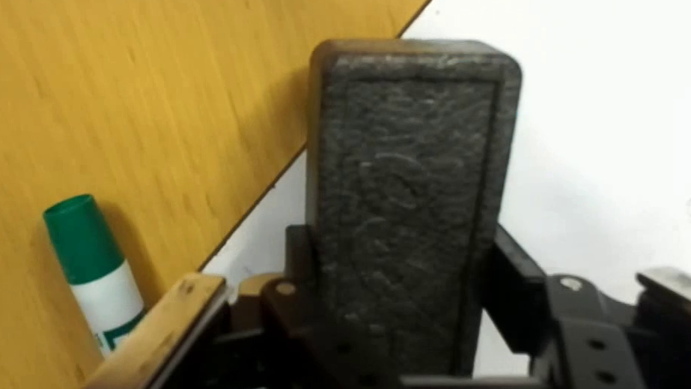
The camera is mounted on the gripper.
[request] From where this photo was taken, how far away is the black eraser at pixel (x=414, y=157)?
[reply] around 144 mm
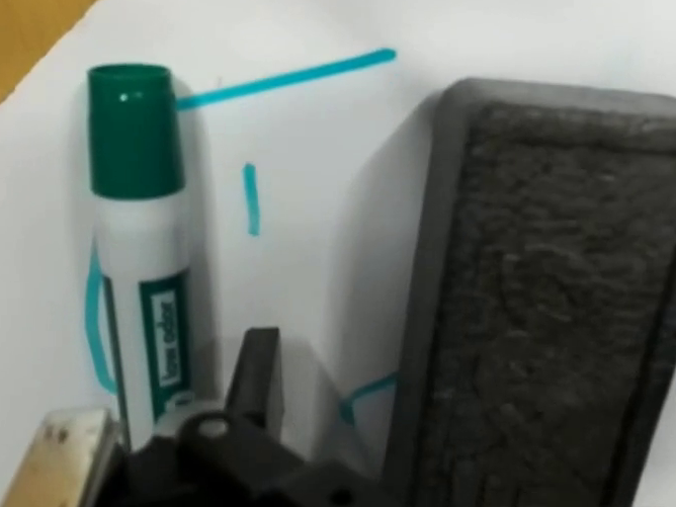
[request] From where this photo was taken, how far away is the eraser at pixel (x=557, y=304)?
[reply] around 136 mm
